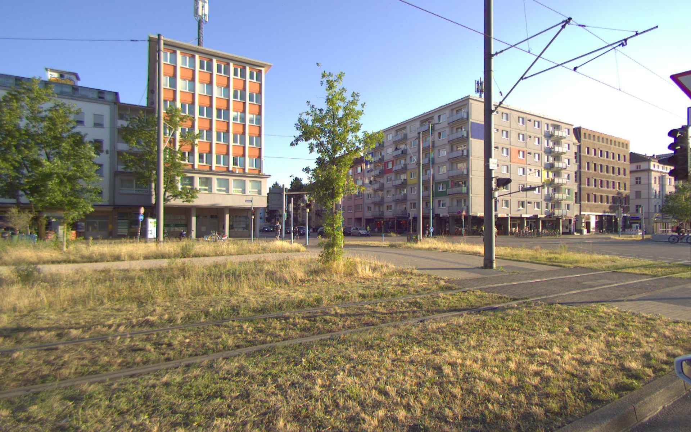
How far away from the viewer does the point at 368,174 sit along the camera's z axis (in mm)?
79084

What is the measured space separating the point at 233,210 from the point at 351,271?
45.7 metres

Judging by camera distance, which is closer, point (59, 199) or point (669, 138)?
point (669, 138)

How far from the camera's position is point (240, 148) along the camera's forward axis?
4644cm

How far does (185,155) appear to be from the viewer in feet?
142

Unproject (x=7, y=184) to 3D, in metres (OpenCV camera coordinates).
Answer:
(-31.42, -3.06, 32.67)

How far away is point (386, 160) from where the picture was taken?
7361 cm

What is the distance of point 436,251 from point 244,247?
8.98 meters

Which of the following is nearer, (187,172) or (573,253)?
(573,253)

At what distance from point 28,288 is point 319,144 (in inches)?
306

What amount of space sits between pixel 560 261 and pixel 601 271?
187cm

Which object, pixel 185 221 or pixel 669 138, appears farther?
pixel 185 221

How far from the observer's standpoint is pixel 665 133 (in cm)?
763

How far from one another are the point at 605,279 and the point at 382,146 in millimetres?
67121

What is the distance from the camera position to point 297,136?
32.7ft

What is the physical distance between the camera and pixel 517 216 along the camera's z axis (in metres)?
65.1

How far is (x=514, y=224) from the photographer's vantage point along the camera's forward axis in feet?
212

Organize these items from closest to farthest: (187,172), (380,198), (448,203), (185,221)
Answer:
(187,172)
(185,221)
(448,203)
(380,198)

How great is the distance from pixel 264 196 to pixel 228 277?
39311 millimetres

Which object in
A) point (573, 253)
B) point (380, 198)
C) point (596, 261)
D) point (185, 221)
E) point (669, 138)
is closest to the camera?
point (669, 138)

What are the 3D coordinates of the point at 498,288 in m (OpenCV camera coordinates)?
(3.48, 1.55, 8.19)

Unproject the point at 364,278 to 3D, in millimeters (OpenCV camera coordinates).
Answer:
(436, 1517, 9295)

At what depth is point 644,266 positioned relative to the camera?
12.1 metres
